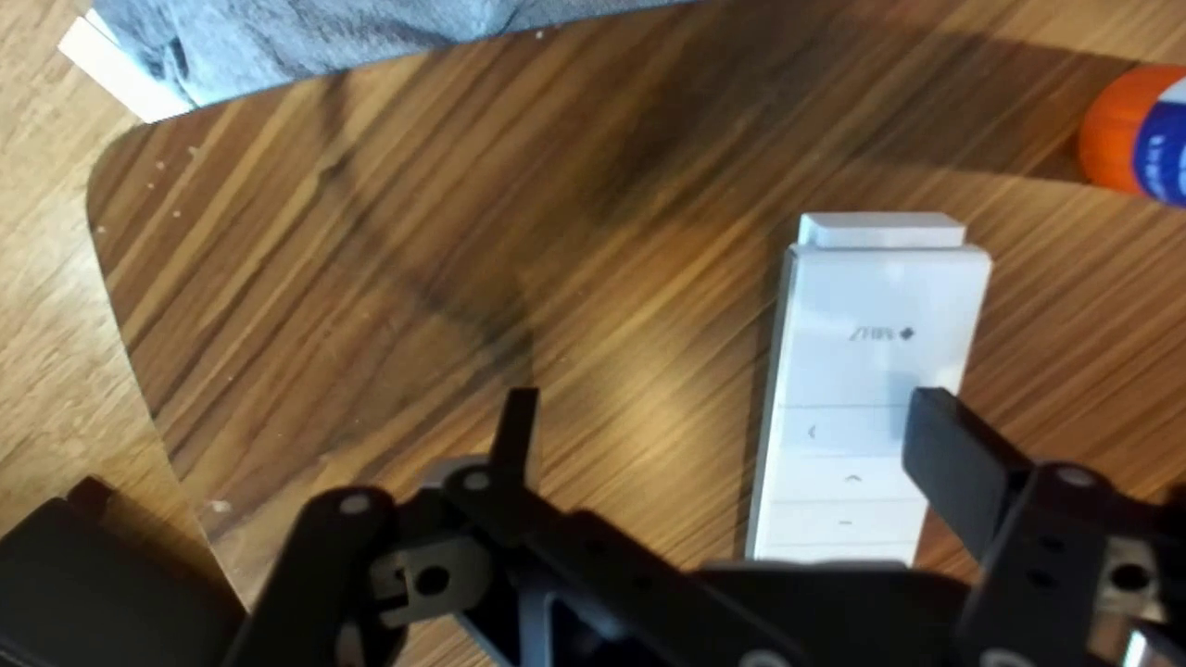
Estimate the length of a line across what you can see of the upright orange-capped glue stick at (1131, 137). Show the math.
True size: about 2.7 cm
Edge pixels: (1131, 70), (1131, 194)
Apparent size = 194 - 70 = 124 px
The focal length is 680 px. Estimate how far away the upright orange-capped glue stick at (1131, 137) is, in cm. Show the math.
Depth = focal length * true size / apparent size = 680 * 2.7 / 124 = 14.8 cm
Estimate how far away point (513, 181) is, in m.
0.157
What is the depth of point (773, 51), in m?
0.147
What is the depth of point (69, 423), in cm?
123.2
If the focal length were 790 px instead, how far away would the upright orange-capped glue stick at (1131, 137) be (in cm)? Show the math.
Depth = focal length * true size / apparent size = 790 * 2.7 / 124 = 17.2 cm
